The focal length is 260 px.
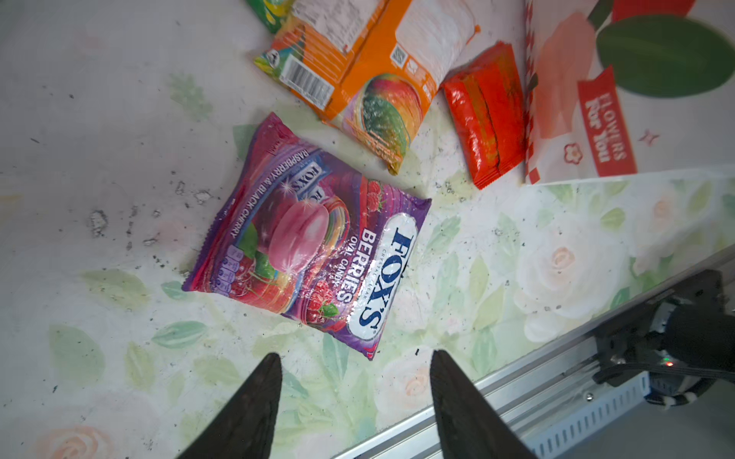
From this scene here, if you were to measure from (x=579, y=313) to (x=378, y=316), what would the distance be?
25.2cm

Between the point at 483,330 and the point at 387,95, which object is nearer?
the point at 387,95

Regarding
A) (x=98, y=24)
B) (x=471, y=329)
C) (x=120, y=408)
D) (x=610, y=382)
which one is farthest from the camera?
(x=610, y=382)

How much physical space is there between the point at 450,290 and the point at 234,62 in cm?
25.9

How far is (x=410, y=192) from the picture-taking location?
0.768ft

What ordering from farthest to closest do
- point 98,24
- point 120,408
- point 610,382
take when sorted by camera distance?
1. point 610,382
2. point 120,408
3. point 98,24

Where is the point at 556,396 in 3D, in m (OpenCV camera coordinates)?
(0.225, 0.186, 0.292)

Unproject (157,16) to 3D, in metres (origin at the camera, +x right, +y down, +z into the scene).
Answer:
(-0.141, -0.135, 0.181)

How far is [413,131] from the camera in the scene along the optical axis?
0.209 metres

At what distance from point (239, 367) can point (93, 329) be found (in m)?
0.104

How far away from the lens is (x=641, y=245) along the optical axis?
304 mm

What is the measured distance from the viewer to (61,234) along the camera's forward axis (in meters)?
0.178

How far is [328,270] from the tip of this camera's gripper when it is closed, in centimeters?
9.4

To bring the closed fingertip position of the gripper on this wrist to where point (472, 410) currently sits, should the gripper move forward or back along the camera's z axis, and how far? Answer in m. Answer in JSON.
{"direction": "back", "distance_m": 0.023}

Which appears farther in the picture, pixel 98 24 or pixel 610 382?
pixel 610 382

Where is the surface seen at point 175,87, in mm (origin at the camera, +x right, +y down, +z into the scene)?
(-132, -91, 187)

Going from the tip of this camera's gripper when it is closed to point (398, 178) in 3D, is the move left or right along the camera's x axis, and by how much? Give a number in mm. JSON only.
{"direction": "right", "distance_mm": 36}

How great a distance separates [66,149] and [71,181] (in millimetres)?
20

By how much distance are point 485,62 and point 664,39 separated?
0.349 feet

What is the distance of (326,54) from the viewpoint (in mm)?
178

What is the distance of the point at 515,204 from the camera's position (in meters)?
0.260

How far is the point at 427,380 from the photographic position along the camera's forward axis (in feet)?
0.827

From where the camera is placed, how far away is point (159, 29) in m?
0.182

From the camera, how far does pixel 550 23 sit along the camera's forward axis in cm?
21.7

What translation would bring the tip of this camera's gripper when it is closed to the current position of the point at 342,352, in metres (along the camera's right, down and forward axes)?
(-0.013, 0.059, 0.136)

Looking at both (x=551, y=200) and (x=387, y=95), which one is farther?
(x=551, y=200)

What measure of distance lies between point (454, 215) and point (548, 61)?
0.469 ft
